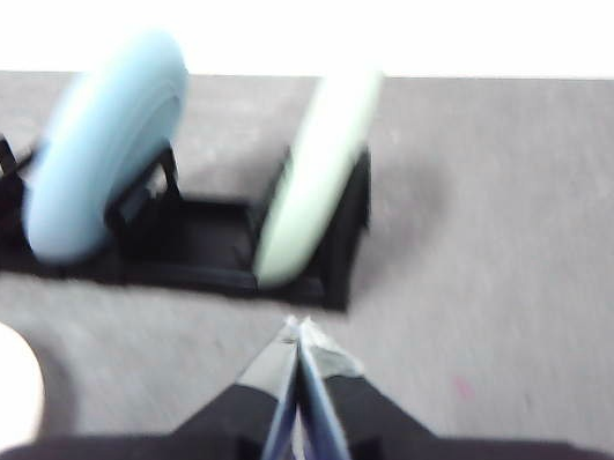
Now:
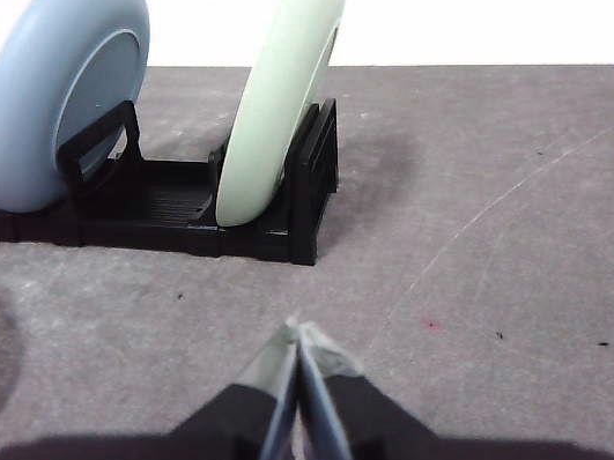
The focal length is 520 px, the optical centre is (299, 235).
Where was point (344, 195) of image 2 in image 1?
[375, 234]
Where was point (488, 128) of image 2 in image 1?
[522, 155]
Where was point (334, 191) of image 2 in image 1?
[366, 230]
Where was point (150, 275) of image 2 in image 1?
[190, 321]
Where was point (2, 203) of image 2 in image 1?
[53, 258]
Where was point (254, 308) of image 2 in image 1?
hidden
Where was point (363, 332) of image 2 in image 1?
[396, 391]
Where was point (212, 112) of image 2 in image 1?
[245, 131]
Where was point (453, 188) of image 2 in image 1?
[486, 227]
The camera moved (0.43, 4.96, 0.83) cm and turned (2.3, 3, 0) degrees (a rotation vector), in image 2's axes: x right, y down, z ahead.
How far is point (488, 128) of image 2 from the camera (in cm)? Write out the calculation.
Same point in image 1: (522, 155)
Lens distortion: small
With the camera's turn undone = (522, 155) rotated by (-2.3, -3, 0) degrees = (489, 178)
Parallax in y = 178 - 128 = 50 px
Pixels from centre = 178 - 235 = -57 px
Depth = (focal length * move down - pixels from centre * move ahead) / parallax = (520 * 4.96 - (-57) * 0.83) / 50 = (2579.2 - (-47.31)) / 50 = 2626.51 / 50 = 52.5 cm
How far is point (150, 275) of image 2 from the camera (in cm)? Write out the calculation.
Same point in image 1: (190, 321)
Lens distortion: small
With the camera's turn undone = (190, 321) rotated by (-2.3, -3, 0) degrees = (160, 344)
Parallax in y = 344 - 275 = 69 px
Pixels from centre = 344 - 235 = 109 px
Depth = (focal length * move down - pixels from centre * move ahead) / parallax = (520 * 4.96 - 109 * 0.83) / 69 = (2579.2 - 90.47) / 69 = 2488.73 / 69 = 36.1 cm
